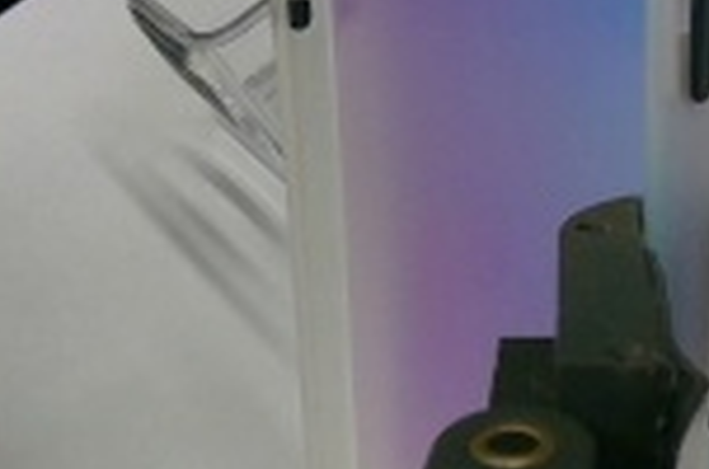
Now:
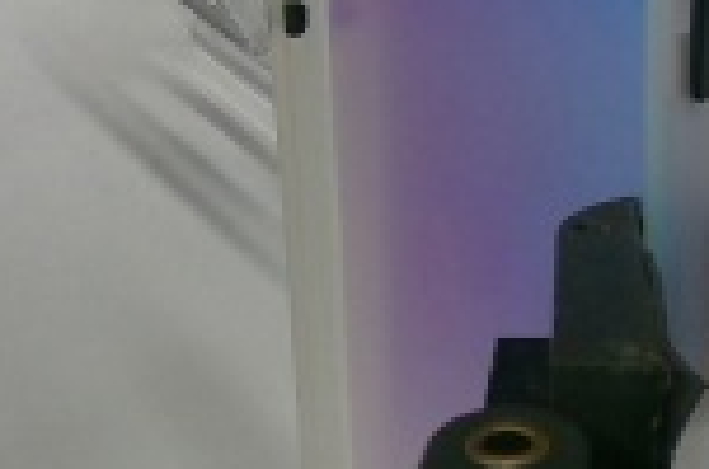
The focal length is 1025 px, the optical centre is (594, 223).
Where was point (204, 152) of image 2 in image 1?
[215, 222]
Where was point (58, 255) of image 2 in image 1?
[86, 317]
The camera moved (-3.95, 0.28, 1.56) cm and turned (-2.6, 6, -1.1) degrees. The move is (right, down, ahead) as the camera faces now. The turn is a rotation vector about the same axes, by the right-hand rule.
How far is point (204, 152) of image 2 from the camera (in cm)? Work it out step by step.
In image 1: (215, 222)
Lens distortion: small
Without the rotation = (215, 222) rotated by (2.6, -6, 1.1) degrees = (88, 166)
Shift in x = 88 - 204 = -116 px
Pixels from centre = 88 - 594 = -506 px
Depth = (focal length * move right - pixels from centre * move ahead) / shift = (1025 * (-3.95) - (-506) * 1.56) / (-116) = (-4048.75 - (-789.36)) / (-116) = -3259.39 / (-116) = 28.1 cm
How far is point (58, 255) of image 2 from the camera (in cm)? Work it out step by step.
In image 1: (86, 317)
Lens distortion: small
Without the rotation = (86, 317) rotated by (2.6, -6, 1.1) degrees = (-55, 263)
Shift in x = -55 - 58 = -113 px
Pixels from centre = -55 - 594 = -649 px
Depth = (focal length * move right - pixels from centre * move ahead) / shift = (1025 * (-3.95) - (-649) * 1.56) / (-113) = (-4048.75 - (-1012.44)) / (-113) = -3036.31 / (-113) = 26.9 cm
